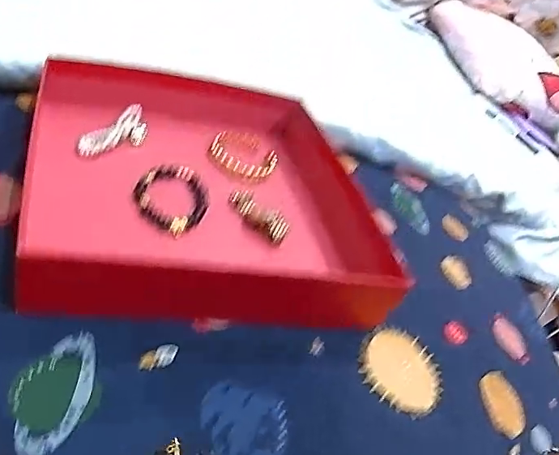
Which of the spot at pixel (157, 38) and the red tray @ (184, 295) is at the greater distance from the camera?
Probably the spot at pixel (157, 38).
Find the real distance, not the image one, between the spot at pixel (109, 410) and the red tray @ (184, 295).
Looks like 0.074 meters.
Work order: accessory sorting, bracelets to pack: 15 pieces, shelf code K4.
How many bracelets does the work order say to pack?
15 pieces
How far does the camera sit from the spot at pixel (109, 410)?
0.220 meters from the camera.
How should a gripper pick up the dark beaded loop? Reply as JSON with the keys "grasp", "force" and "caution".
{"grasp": "pinch one side of the loop from above", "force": "light", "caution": "avoid pulling hard or snagging the neighbouring pieces"}
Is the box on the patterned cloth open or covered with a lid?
It is open, with no lid on it.
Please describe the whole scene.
A shallow red box with a pink inside sits on a dark blue cloth printed with planets and suns. Four small jewelry-like pieces lie spread out in it, including a dark beaded loop and a gold-toned ring-shaped band. Pale fabric lies behind the box.
